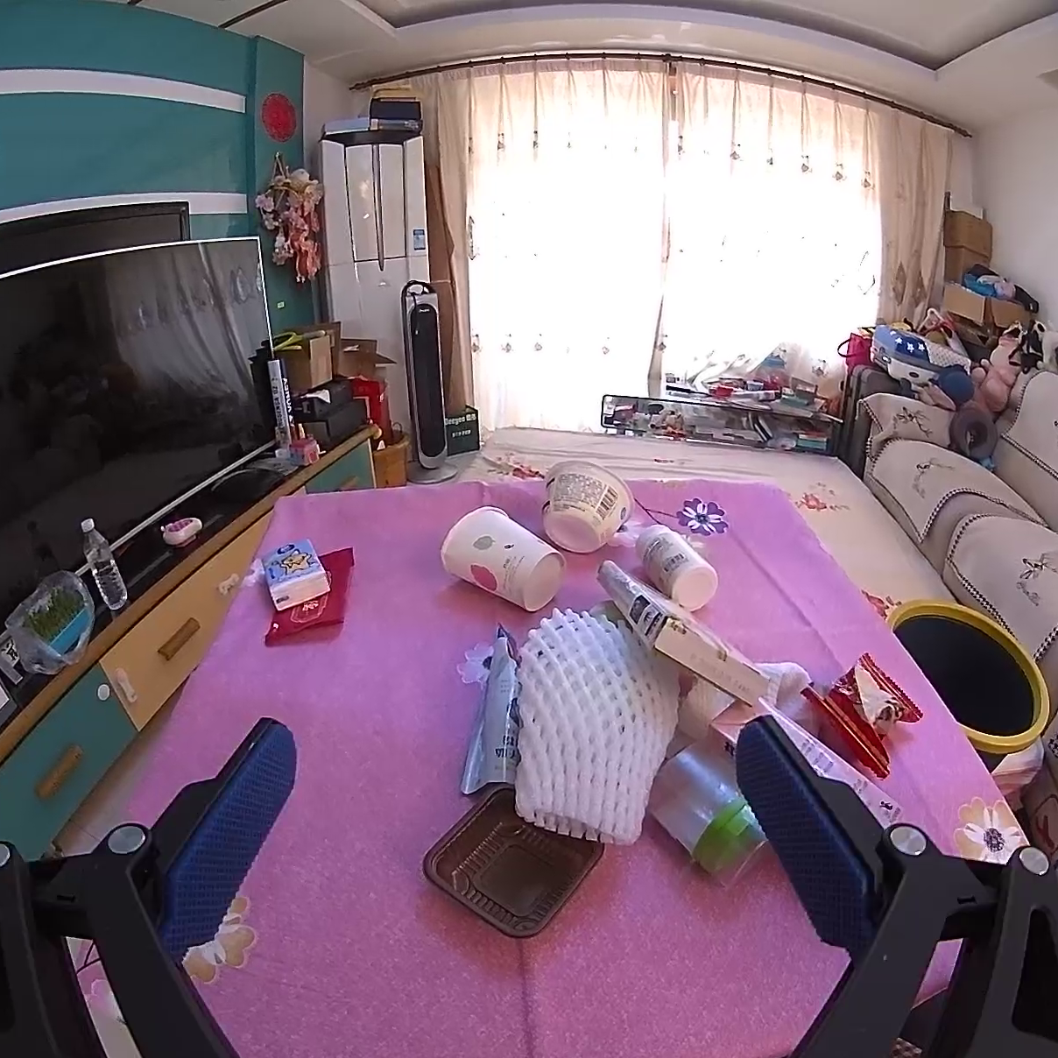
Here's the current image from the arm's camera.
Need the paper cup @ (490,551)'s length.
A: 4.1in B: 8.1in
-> A: 4.1in
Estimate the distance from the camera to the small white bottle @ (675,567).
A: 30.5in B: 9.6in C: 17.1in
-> C: 17.1in
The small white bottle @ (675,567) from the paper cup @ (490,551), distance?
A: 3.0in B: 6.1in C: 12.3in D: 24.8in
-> B: 6.1in
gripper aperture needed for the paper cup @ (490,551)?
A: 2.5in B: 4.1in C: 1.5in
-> A: 2.5in
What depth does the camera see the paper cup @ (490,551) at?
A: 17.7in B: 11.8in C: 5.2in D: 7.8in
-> A: 17.7in
